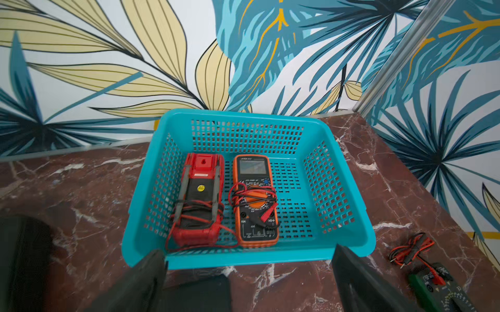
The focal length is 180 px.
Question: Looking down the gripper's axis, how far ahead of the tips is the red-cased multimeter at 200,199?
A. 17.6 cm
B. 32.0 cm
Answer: A

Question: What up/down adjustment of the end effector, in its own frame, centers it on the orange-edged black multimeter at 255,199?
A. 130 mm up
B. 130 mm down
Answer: B

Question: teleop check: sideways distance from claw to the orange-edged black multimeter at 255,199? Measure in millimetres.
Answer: 11 mm to the right

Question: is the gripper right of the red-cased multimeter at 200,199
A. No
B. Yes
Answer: B

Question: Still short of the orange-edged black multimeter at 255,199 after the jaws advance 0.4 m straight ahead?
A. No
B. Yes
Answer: A

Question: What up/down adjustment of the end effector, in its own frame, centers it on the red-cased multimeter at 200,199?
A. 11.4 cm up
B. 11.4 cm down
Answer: B

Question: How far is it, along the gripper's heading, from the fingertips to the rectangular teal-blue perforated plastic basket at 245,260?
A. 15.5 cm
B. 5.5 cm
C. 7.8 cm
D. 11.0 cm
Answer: C

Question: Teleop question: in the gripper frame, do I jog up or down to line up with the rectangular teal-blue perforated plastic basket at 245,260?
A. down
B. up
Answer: A

